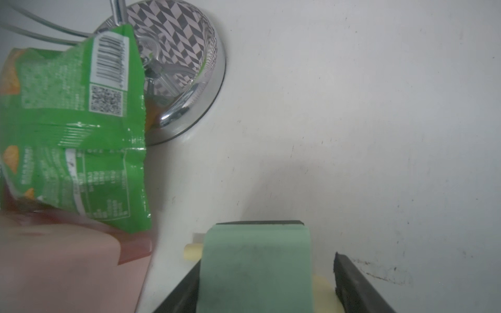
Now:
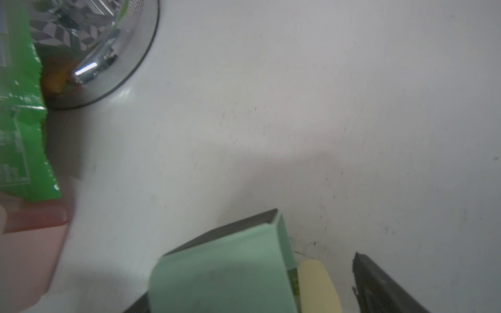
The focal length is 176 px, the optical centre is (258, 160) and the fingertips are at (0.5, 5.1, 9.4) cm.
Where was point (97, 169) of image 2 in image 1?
[176, 201]
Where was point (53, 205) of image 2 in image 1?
[143, 237]
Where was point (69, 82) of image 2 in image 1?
[154, 125]
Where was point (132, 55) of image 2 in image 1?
[203, 104]
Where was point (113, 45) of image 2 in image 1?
[191, 96]
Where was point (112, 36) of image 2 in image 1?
[191, 90]
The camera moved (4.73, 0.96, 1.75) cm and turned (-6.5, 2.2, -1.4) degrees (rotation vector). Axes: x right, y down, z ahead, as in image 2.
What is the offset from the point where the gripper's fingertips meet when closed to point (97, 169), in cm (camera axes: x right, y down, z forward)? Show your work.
Same point in image 1: (176, 201)
Lens distortion: small
With the camera's turn undone = (176, 201) rotated by (6.5, -2.2, 1.4) degrees = (169, 179)
Disparity in x = 169 - 97 = 72 px
Pixels from centre = 169 - 258 = -89 px
Depth = (focal length * move right - pixels from centre * move ahead) / disparity = (176 * 4.73 - (-89) * 1.75) / 72 = (832.48 - (-155.75)) / 72 = 988.23 / 72 = 13.7 cm
Right of the camera ~ -12.7 cm
Down from the camera ~ 0.7 cm
From the fingertips = (right, down, depth) - fingertips = (-12.7, 0.7, 13.7) - (0.5, 5.1, 9.4) = (-13.2, -4.4, 4.3) cm
Would closing now pinch that exact spot? no
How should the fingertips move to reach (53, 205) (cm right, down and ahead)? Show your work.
Same point in image 1: (143, 237)
Lens distortion: small
With the camera's turn undone = (143, 237) rotated by (6.5, -2.2, 1.4) degrees = (137, 213)
Disparity in x = 137 - 53 = 84 px
Pixels from centre = 137 - 258 = -121 px
Depth = (focal length * move right - pixels from centre * move ahead) / disparity = (176 * 4.73 - (-121) * 1.75) / 84 = (832.48 - (-211.75)) / 84 = 1044.23 / 84 = 12.4 cm
Right of the camera ~ -14.6 cm
Down from the camera ~ 2.9 cm
From the fingertips = (right, down, depth) - fingertips = (-14.6, 2.9, 12.4) - (0.5, 5.1, 9.4) = (-15.1, -2.2, 3.0) cm
Would closing now pinch that exact spot? no
